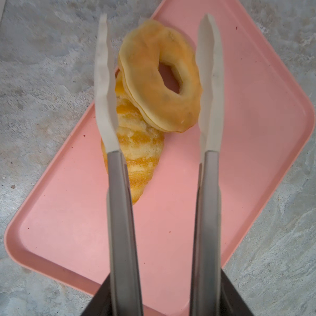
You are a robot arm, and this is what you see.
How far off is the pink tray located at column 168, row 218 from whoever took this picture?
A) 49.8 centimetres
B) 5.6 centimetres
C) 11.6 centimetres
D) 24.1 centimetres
D) 24.1 centimetres
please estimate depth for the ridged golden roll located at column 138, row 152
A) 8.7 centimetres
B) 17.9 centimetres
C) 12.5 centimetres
B) 17.9 centimetres
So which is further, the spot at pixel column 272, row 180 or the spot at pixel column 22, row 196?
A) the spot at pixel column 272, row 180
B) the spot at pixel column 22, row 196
A) the spot at pixel column 272, row 180
